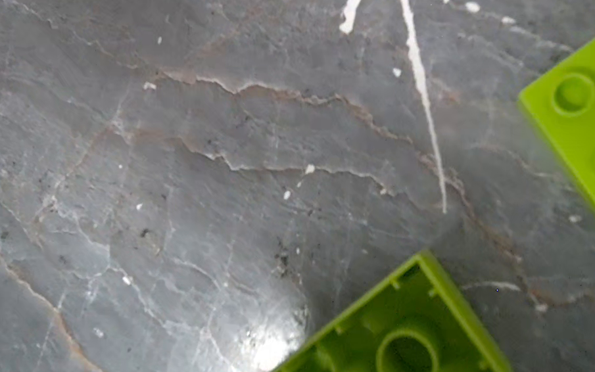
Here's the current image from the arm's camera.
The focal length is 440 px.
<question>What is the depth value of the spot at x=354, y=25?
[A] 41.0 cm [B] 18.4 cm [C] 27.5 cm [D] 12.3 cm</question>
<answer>[D] 12.3 cm</answer>
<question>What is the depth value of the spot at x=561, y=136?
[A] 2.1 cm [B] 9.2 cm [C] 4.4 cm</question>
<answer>[B] 9.2 cm</answer>
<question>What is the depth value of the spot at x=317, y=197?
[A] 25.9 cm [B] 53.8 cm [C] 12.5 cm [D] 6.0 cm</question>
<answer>[C] 12.5 cm</answer>
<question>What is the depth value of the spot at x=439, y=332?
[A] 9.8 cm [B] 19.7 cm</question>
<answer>[A] 9.8 cm</answer>
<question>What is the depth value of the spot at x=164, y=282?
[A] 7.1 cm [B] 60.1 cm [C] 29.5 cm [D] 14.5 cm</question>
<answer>[D] 14.5 cm</answer>
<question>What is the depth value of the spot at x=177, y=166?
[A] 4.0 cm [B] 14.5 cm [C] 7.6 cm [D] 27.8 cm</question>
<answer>[B] 14.5 cm</answer>
